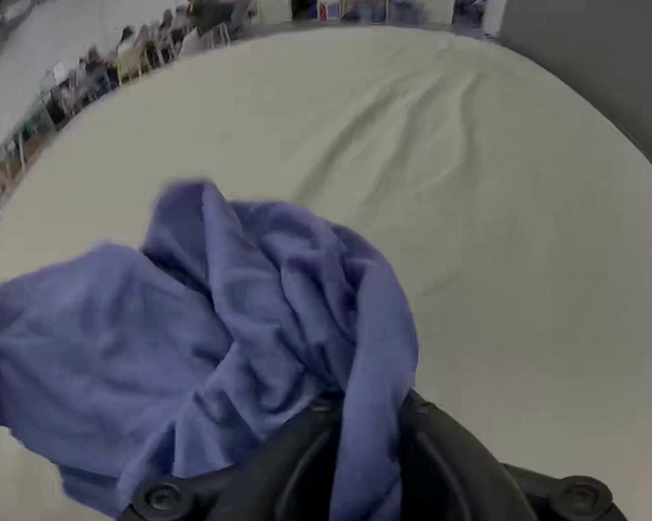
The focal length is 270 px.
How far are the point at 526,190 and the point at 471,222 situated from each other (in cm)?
7.9

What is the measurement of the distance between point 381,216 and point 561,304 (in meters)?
0.139

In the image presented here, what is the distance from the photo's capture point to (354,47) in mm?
488

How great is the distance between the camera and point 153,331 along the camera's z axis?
0.655 feet

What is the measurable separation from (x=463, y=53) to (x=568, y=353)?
2.327ft

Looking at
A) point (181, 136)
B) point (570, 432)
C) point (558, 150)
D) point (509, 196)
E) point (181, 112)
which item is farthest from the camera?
point (181, 112)

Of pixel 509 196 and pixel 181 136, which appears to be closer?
pixel 509 196

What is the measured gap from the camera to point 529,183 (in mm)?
190

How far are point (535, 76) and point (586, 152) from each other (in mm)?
399

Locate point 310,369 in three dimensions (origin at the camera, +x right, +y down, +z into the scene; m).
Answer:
(-0.013, 0.075, 0.176)

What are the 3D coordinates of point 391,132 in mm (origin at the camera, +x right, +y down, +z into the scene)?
(61, -128, 243)

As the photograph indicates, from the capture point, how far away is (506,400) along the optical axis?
0.104 m

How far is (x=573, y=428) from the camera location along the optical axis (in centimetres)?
8.3

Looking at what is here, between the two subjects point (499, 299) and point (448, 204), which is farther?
point (448, 204)

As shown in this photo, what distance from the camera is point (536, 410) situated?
96 mm

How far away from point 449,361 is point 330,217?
0.120 m

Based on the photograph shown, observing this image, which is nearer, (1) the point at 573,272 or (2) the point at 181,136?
(1) the point at 573,272

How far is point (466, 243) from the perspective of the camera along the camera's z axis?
162 mm

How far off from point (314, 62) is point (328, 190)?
389 mm

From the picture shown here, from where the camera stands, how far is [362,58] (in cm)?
41.7

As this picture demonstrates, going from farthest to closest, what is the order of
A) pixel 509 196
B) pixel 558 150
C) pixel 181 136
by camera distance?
pixel 181 136, pixel 558 150, pixel 509 196

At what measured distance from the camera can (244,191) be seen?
8.44 inches

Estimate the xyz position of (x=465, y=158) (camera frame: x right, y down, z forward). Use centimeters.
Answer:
(12.3, -9.7, 21.2)
